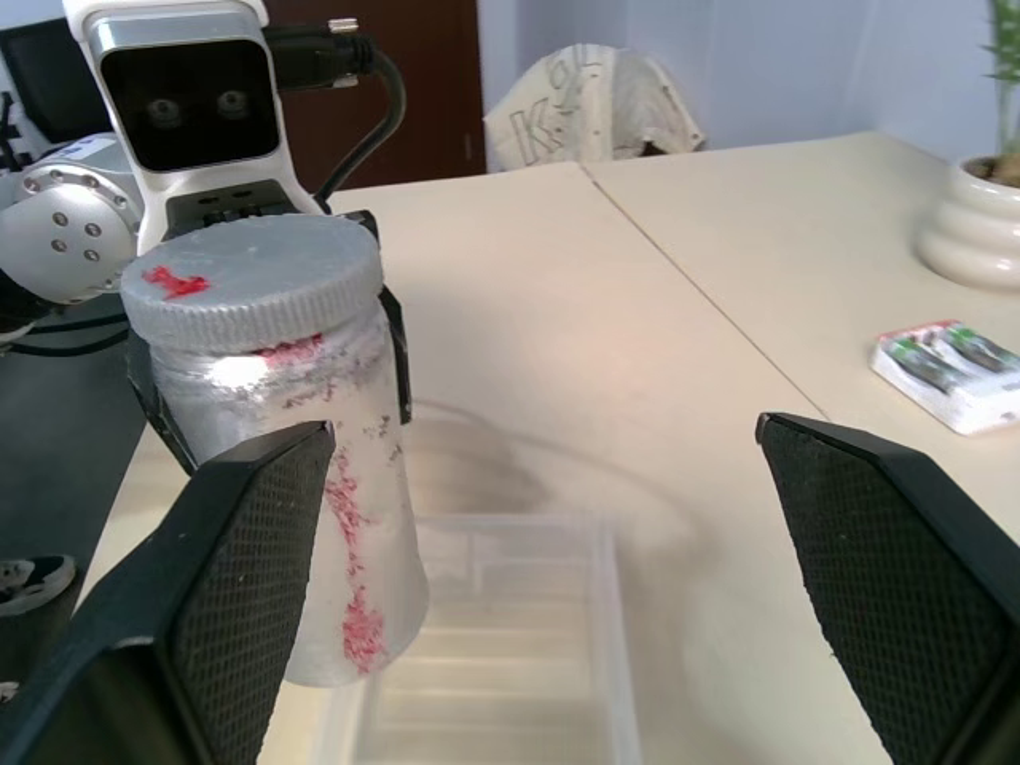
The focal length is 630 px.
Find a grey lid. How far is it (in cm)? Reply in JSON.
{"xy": [249, 286], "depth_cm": 12.0}
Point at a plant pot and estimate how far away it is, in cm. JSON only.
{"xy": [968, 238], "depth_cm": 50.9}
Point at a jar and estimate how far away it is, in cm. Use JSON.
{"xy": [260, 317], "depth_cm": 11.7}
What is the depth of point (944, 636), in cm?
6.2
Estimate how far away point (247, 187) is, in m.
0.19
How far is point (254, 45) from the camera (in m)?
0.16
